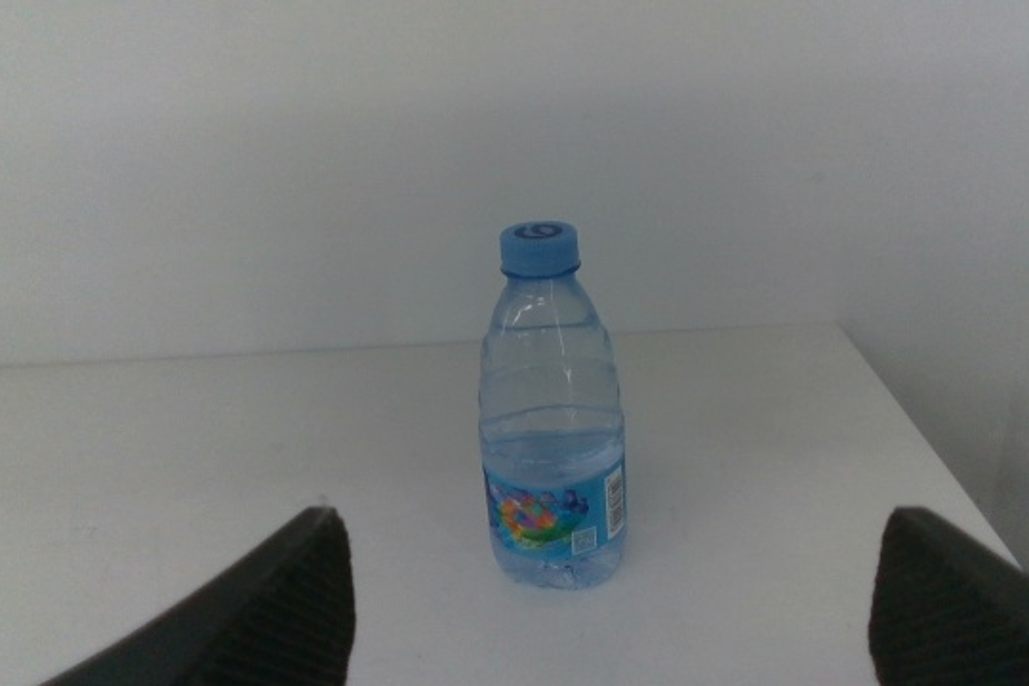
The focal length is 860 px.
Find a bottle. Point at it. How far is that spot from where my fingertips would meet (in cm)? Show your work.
Where the fingertips would meet: pixel (616, 572), depth ≈ 11.9 cm
Bottle: pixel (549, 378), depth ≈ 35.8 cm
Ahead = object depth - fingertip depth = 35.8 - 11.9 = 23.9 cm
Right of the fingertips ≈ -1.4 cm
Down from the fingertips ≈ -1.7 cm
Total distance = √(ahead² + right² + down²) = √(23.9² + (-1.4)² + (-1.7)²) = 24.0 cm
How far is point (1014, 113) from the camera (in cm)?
60.0
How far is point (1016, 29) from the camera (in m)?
0.576
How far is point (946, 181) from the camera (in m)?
0.621
